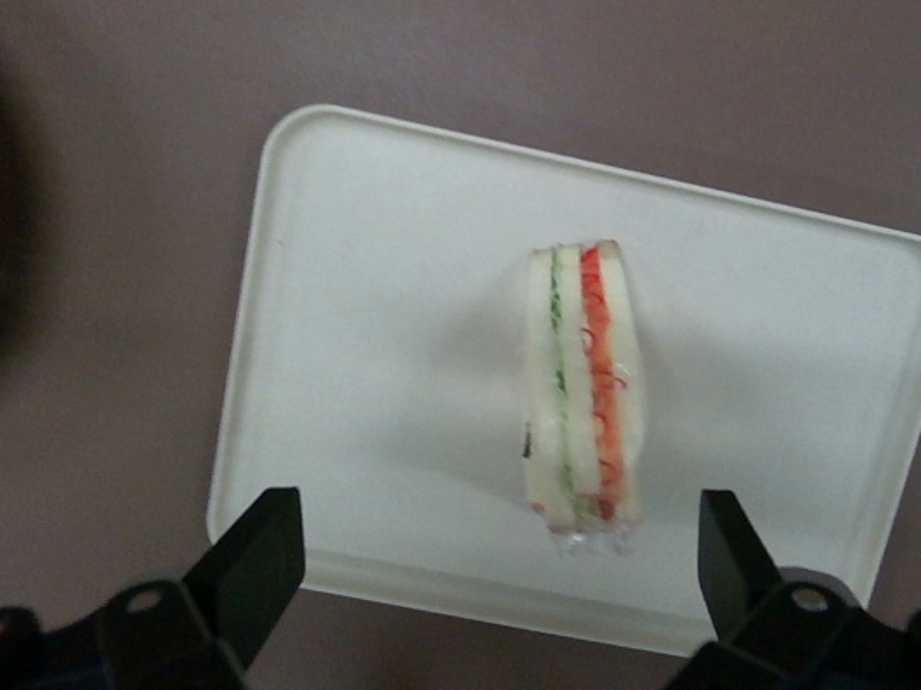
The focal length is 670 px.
(1) Distance from the end of the fingers to the sandwich, please.
Solution: 14.6 centimetres
